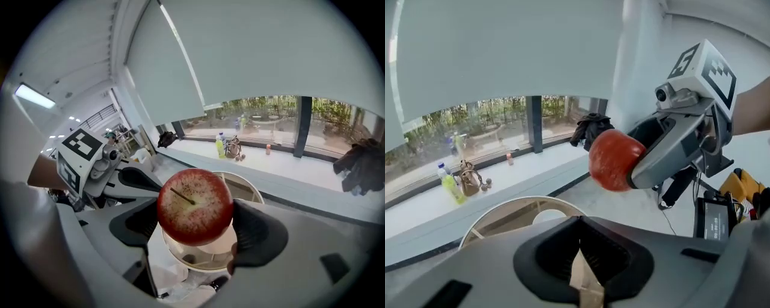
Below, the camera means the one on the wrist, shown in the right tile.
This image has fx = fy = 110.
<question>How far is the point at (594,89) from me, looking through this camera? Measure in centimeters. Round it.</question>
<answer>114 centimeters</answer>
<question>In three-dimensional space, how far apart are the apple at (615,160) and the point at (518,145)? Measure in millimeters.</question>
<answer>1086 millimeters</answer>
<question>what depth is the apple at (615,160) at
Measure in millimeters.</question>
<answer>109 millimeters</answer>
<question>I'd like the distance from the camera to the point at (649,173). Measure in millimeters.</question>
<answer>87 millimeters</answer>
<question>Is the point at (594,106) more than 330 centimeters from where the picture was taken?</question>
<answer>no</answer>
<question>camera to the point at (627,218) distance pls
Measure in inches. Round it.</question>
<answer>39 inches</answer>
